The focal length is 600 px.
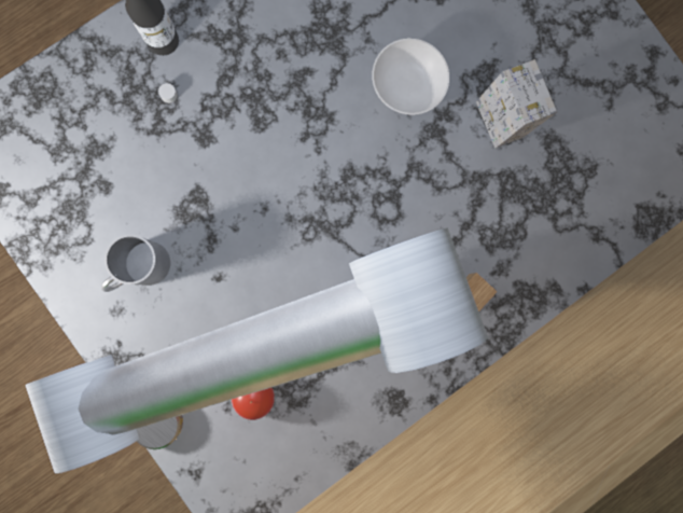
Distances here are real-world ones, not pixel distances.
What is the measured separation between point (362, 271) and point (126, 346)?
783mm

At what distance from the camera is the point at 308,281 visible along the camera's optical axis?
1.130 meters

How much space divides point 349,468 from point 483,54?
0.829 m

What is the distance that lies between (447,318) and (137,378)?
0.291 m

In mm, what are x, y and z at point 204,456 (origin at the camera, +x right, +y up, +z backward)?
(-250, -363, -1098)

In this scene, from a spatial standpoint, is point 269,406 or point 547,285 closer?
point 269,406

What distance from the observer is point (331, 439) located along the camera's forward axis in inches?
43.80

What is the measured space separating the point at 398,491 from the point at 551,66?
84.5 centimetres

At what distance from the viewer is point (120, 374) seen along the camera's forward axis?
0.561m

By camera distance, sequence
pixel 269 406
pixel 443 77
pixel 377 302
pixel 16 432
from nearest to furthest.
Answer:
1. pixel 377 302
2. pixel 269 406
3. pixel 443 77
4. pixel 16 432

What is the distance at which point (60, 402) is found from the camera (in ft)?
1.861

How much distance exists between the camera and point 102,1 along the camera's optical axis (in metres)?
1.973

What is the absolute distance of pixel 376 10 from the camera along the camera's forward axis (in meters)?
1.174

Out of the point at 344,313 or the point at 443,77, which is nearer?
the point at 344,313

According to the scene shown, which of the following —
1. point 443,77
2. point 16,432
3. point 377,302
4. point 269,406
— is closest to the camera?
point 377,302

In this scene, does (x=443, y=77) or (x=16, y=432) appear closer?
(x=443, y=77)

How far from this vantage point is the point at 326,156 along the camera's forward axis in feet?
3.768

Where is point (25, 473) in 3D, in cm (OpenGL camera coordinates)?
(-97.2, -66.8, -185.9)

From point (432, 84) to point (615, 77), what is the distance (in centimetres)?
36.9

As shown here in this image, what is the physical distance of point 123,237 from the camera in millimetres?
1005

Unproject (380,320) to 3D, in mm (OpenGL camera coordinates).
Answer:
(29, -48, -451)

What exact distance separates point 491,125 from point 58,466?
0.909 meters

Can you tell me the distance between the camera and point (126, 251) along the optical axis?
109.2cm
